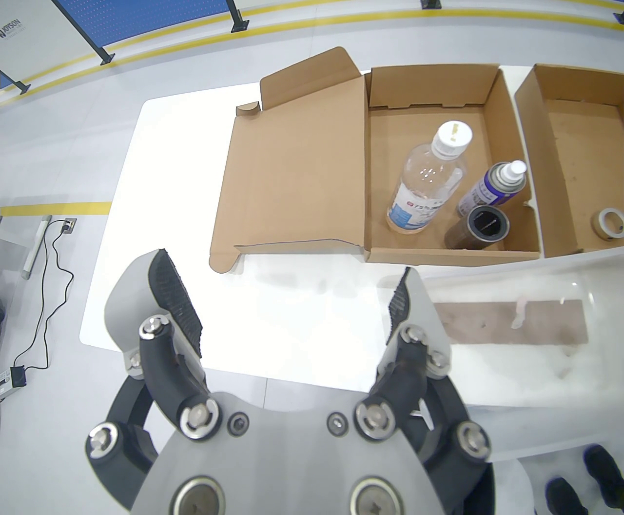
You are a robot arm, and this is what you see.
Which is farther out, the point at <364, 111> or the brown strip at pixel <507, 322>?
point at <364, 111>
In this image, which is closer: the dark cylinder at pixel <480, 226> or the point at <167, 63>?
dark cylinder at pixel <480, 226>
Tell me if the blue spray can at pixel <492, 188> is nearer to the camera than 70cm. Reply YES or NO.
YES
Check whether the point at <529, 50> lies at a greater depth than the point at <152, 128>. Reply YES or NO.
YES
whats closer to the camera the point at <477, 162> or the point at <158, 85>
point at <477, 162>
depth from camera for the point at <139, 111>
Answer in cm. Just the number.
175.2
